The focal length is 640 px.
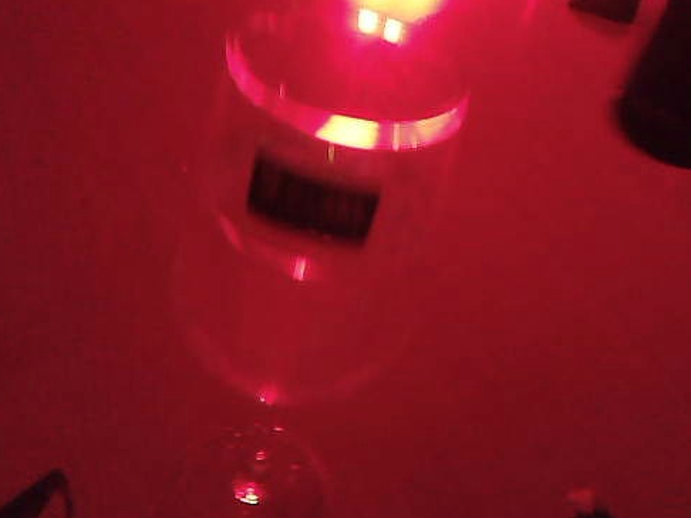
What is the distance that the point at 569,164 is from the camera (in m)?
0.572

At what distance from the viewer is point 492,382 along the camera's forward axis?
0.382 meters

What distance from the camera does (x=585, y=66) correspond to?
0.733 m

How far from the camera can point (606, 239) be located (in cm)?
50.2

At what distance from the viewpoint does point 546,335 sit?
416 millimetres

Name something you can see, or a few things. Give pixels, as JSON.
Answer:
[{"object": "glass", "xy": [319, 259]}]

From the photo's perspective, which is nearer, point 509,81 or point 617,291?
point 617,291

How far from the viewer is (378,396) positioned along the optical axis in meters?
0.361

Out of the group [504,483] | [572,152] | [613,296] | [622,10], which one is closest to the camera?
[504,483]

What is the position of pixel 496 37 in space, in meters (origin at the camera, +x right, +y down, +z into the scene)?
(0.178, -0.260, 0.746)

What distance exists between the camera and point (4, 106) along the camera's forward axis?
49.3 centimetres

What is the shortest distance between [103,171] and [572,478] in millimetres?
359

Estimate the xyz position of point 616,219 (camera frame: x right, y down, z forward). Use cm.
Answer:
(22.4, -3.2, 52.4)

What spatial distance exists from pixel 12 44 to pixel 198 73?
15.0 cm

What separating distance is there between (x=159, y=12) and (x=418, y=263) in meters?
0.391

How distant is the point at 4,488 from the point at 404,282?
24.6 centimetres

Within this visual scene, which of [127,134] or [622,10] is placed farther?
[622,10]

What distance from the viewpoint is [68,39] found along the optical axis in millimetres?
576
